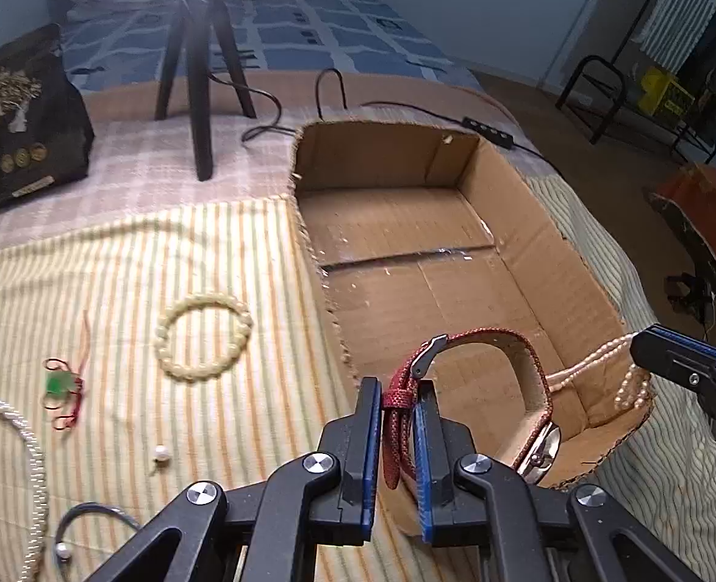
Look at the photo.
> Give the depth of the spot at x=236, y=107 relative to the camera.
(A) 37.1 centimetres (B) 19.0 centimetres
(A) 37.1 centimetres
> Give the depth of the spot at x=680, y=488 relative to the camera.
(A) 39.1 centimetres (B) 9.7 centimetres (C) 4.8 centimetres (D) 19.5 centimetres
(D) 19.5 centimetres
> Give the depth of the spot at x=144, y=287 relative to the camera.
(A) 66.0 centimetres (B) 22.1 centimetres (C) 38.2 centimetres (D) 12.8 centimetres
(B) 22.1 centimetres
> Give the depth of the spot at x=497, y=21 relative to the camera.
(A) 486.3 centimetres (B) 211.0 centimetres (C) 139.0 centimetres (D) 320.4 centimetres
(C) 139.0 centimetres
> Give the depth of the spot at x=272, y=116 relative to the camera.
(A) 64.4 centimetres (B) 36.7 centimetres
(B) 36.7 centimetres
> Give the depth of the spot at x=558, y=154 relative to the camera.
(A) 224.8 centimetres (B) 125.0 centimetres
(B) 125.0 centimetres
